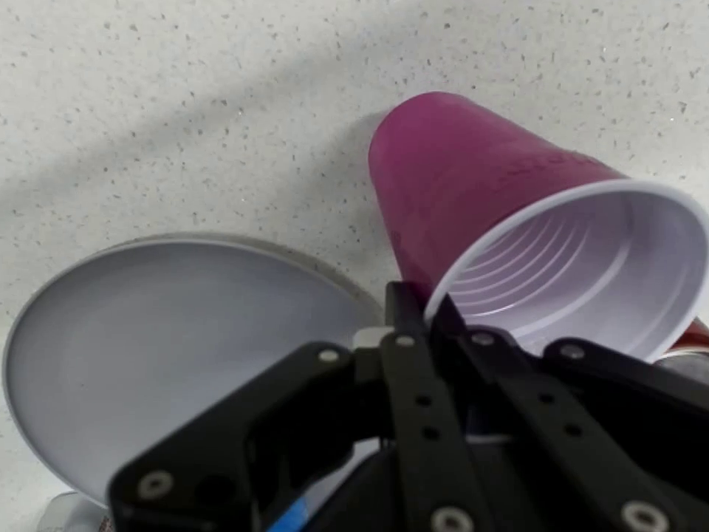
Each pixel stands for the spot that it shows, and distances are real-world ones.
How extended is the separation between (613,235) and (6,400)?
0.36 metres

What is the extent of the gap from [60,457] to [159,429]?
0.08m

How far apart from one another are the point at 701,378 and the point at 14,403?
0.38 meters

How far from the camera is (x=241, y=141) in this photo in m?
0.27

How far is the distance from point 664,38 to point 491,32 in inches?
3.14

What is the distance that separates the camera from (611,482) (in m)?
0.08

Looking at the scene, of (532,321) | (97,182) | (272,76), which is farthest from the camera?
(97,182)

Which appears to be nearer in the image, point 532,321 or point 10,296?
point 532,321

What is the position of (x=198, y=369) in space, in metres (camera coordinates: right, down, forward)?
(-0.102, 0.067, 0.347)

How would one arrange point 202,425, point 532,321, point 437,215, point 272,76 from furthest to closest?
point 272,76 > point 532,321 > point 437,215 > point 202,425

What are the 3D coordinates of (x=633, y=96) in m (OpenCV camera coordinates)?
(0.135, -0.083, 0.271)

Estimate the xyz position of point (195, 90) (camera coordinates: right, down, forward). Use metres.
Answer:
(-0.078, -0.086, 0.259)

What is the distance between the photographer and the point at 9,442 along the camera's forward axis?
1.253ft

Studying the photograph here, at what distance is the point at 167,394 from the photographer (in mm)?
357

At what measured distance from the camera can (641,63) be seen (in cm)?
26.3

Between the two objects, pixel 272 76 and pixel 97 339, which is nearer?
pixel 272 76

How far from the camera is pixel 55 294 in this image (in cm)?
30.3

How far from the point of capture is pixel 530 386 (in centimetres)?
10.3

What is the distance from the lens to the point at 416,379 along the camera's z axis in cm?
10.5

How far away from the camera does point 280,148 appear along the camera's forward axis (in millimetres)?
276

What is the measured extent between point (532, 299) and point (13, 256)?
28.2 centimetres

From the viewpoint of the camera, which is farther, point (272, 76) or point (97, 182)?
point (97, 182)

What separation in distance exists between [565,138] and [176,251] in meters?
0.21
